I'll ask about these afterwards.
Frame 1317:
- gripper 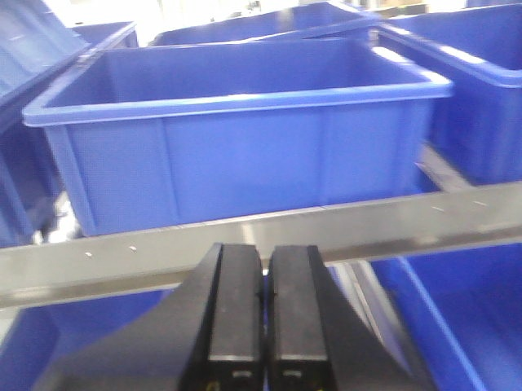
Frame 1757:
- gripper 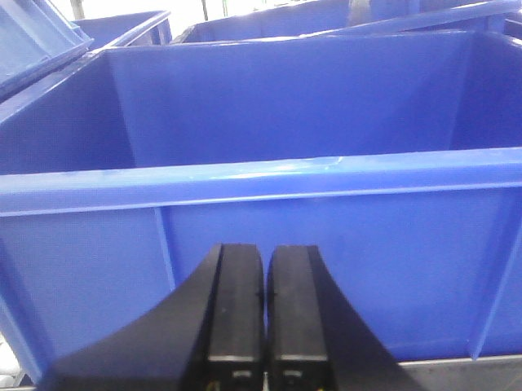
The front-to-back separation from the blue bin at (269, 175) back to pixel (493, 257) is 0.042 meters.
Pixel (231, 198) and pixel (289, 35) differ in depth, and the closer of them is pixel (231, 198).
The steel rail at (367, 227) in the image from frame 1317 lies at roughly 0.530 meters from the camera.
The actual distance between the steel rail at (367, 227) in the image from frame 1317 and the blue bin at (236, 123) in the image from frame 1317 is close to 0.226 meters.
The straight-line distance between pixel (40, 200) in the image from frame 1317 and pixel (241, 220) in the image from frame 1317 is 0.278 meters.
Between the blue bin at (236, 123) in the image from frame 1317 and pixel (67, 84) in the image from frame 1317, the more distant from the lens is pixel (67, 84) in the image from frame 1317.
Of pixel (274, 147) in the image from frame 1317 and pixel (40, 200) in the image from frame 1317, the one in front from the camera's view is pixel (274, 147) in the image from frame 1317.
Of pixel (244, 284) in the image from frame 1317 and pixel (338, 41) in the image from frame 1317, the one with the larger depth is pixel (338, 41) in the image from frame 1317.
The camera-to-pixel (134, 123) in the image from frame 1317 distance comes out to 0.432 meters.
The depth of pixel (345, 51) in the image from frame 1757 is 0.483 meters.
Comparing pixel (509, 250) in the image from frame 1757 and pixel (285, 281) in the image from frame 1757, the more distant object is pixel (509, 250) in the image from frame 1757.
